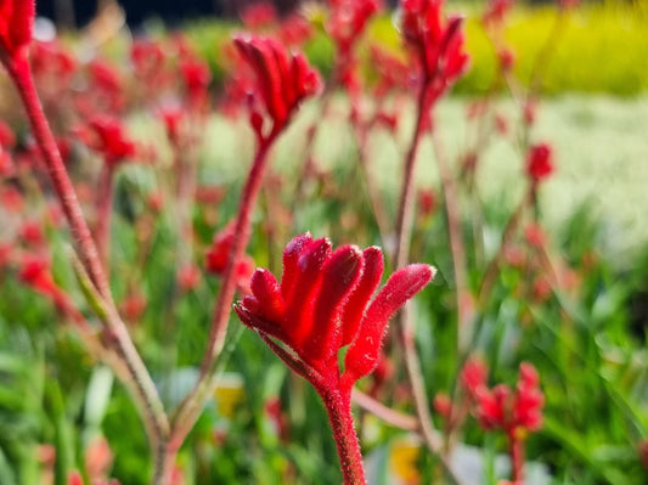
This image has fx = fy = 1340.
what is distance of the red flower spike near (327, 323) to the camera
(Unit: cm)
34
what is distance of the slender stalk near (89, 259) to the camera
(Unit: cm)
43
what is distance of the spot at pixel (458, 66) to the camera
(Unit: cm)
56
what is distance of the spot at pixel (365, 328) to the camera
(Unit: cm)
35
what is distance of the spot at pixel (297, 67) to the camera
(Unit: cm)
44
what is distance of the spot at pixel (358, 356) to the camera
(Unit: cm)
35
